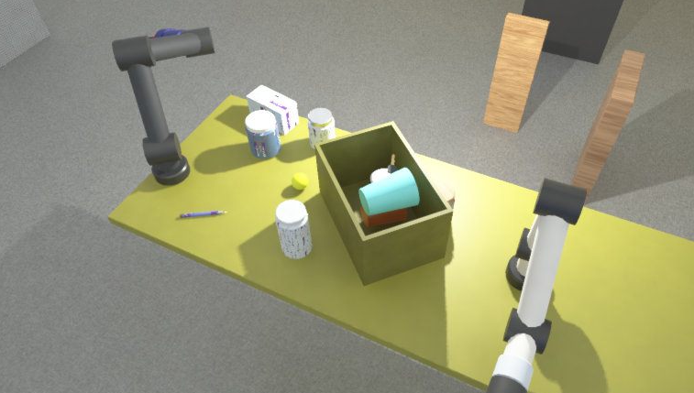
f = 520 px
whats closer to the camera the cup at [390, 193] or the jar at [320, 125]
It looks like the cup is nearer.
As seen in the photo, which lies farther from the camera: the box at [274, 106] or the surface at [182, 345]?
The surface at [182, 345], it's more distant.
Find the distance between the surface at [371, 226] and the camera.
Estimated at 4.1 feet.
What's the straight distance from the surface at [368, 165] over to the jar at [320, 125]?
That's roughly 0.5 feet.
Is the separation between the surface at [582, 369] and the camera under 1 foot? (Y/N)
N
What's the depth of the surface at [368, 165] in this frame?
Depth: 4.3 feet.
